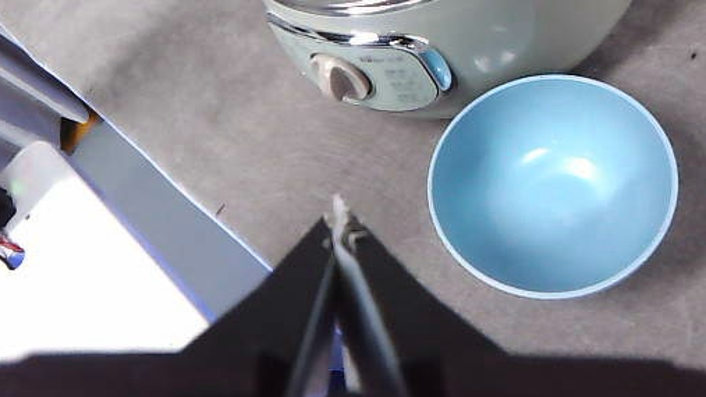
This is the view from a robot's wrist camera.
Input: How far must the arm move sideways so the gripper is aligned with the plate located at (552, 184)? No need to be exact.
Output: 5 inches to the right
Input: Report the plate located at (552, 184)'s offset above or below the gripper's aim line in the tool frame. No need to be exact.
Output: 4 inches down
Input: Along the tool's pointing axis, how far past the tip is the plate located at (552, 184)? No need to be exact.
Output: 8 inches
